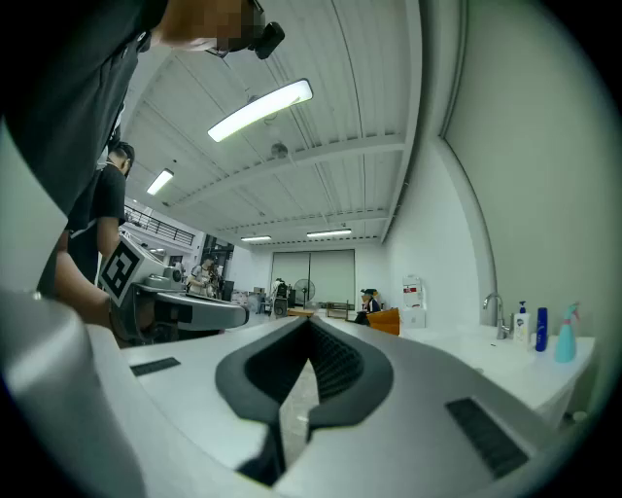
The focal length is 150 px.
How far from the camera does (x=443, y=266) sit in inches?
45.78

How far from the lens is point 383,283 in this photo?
4264 mm

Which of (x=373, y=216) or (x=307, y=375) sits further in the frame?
(x=373, y=216)

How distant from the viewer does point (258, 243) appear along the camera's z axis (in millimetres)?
5695

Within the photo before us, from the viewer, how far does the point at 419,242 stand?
1809mm

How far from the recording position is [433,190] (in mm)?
1249

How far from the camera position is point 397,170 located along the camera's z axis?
2004 mm

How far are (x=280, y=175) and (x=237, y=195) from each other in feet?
3.861

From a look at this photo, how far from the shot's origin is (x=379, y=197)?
275.4cm

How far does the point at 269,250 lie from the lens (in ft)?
18.798

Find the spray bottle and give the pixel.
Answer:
(566, 337)

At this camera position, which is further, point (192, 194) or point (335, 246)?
point (335, 246)

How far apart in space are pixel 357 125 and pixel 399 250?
2523mm

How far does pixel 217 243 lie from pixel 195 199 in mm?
3799

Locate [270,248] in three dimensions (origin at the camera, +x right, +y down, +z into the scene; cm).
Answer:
(-168.5, 17.6, 574.3)

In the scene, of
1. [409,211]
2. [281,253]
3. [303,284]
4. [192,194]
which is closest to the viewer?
[409,211]

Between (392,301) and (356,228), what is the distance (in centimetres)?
230.3

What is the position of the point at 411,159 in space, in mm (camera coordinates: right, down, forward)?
(1400, -1207, 1685)
